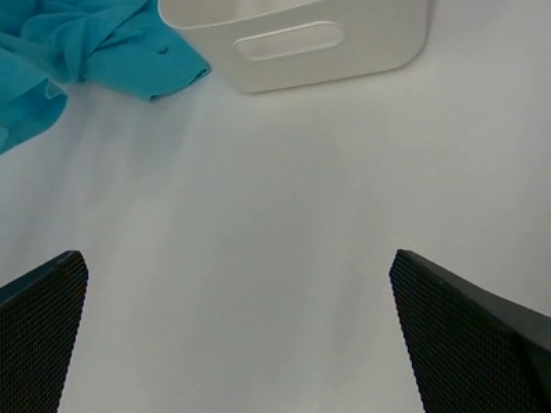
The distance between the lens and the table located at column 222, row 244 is forty-five centimetres.
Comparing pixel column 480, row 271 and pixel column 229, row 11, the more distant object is pixel column 229, row 11.
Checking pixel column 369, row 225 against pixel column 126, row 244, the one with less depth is pixel column 369, row 225.
